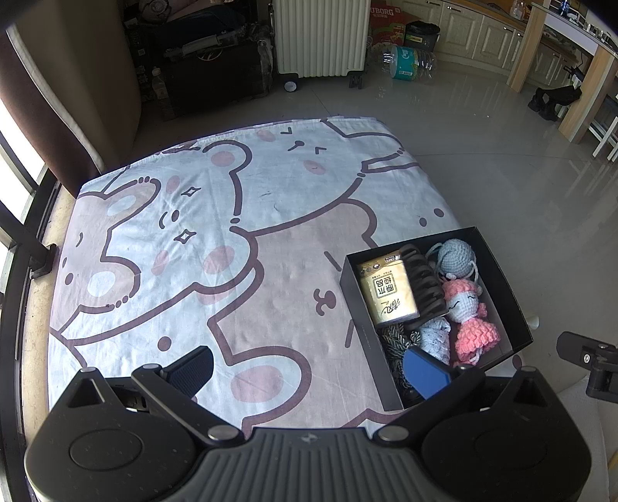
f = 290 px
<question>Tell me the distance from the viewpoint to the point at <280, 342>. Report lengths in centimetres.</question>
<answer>34.4 cm</answer>
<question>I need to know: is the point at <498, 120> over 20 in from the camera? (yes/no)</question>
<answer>Yes</answer>
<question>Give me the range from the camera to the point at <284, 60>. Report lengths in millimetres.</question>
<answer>849 mm</answer>
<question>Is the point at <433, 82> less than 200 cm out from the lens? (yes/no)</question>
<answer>Yes</answer>
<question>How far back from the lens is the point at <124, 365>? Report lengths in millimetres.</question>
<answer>326 mm</answer>
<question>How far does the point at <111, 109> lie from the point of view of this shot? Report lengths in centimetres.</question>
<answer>56.5 cm</answer>
